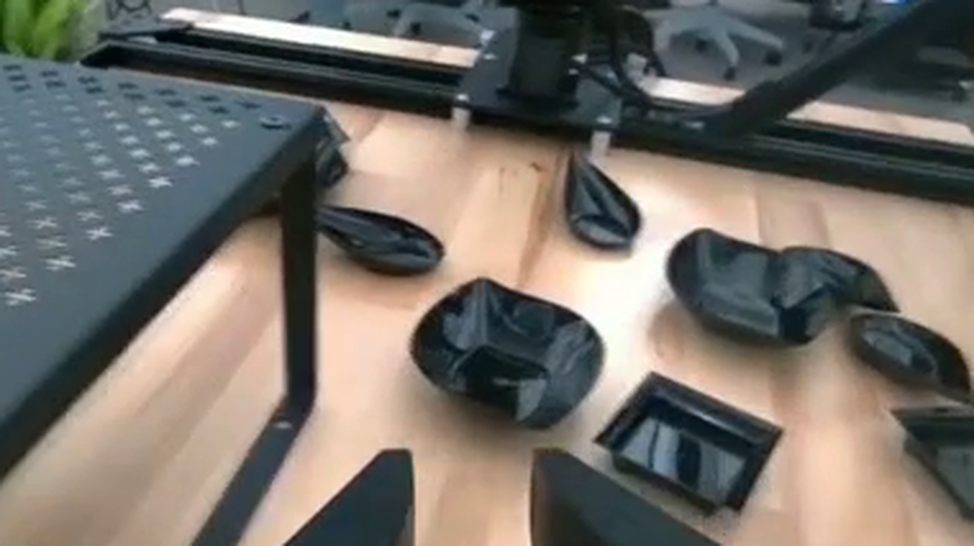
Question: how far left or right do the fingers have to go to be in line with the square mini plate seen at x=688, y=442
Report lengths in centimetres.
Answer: 10.9 to the right

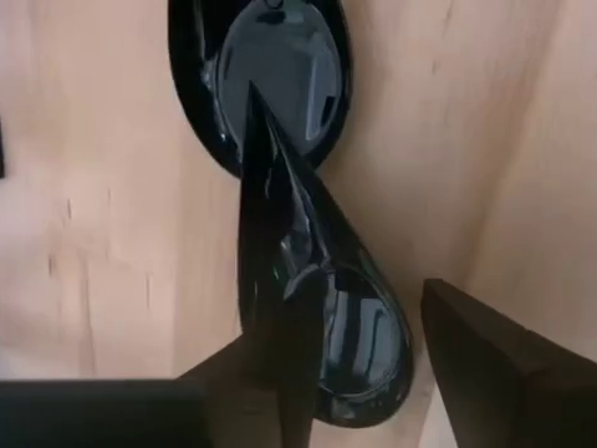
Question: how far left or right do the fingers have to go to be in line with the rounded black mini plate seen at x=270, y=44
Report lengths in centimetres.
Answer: 2.6 to the left

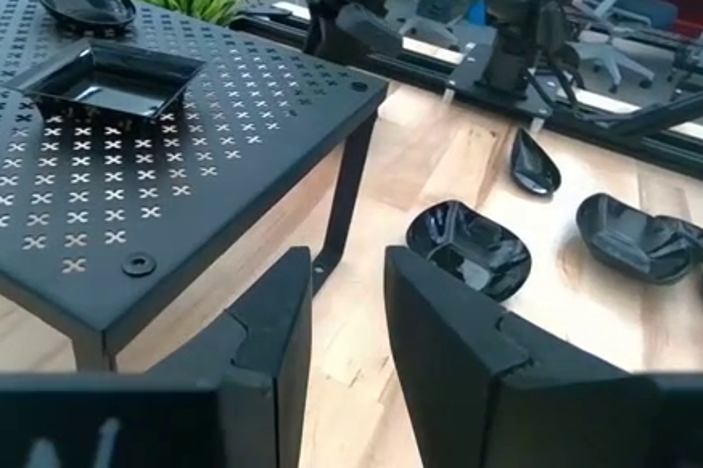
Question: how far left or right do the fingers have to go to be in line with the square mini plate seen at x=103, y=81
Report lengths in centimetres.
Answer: 10.3 to the left

